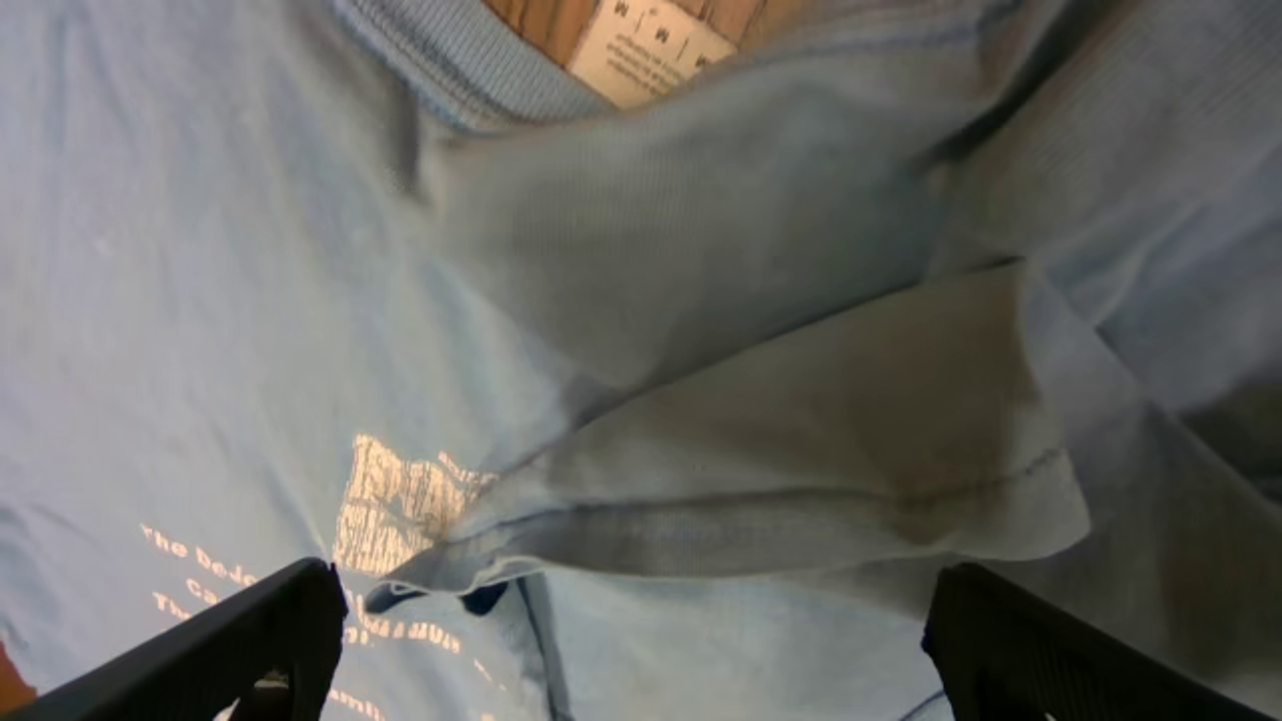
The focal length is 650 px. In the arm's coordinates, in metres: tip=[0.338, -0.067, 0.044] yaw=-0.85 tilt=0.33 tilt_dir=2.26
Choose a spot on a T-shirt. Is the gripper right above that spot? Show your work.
T-shirt: at (794, 337)
Where the gripper would land: (696, 464)
Gap right in the picture ≈ 0.015 m
Gap up in the picture ≈ 0.025 m
Picture right, in the arm's axes = (cos(yaw), sin(yaw)) = (cos(-0.85), sin(-0.85)) = (0.660, -0.751)
Picture up, in the arm's axes = (-sin(yaw), cos(yaw)) = (0.751, 0.660)
Move = gap right × picture right + gap up × picture up = 0.015 × (0.660, -0.751) + 0.025 × (0.751, 0.660) = (0.029, 0.005) m
Goal = tip + move = (0.338, -0.067) + (0.029, 0.005) = (0.367, -0.062) m
Length of the move = √(0.029² + 0.005²) = 0.029 m
Lined up (within 0.02 m)? 0.029 ≥ 0.02, so no
